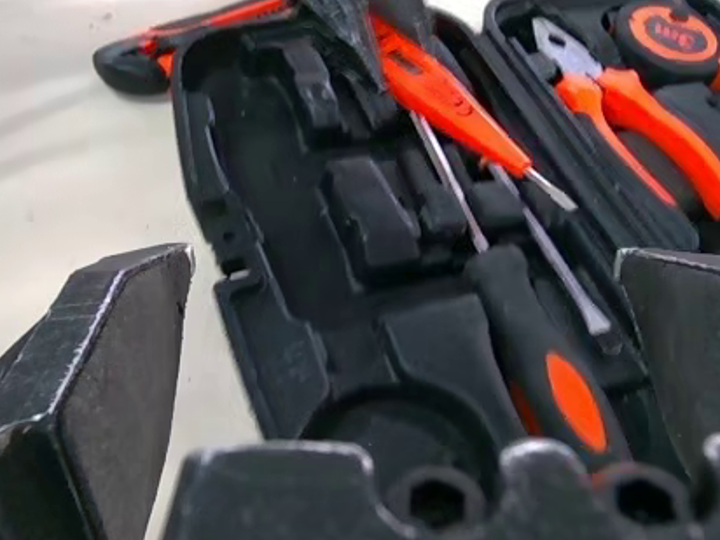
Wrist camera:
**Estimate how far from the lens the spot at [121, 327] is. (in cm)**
Around 7.3 cm.

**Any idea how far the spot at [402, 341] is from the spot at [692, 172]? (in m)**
Around 0.117 m.

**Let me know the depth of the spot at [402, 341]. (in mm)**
The spot at [402, 341] sits about 164 mm away.

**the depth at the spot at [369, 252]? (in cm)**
Roughly 18.3 cm from the viewpoint.

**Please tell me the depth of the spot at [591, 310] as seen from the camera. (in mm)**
Estimated at 180 mm.

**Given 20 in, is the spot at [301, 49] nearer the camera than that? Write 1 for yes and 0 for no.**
1

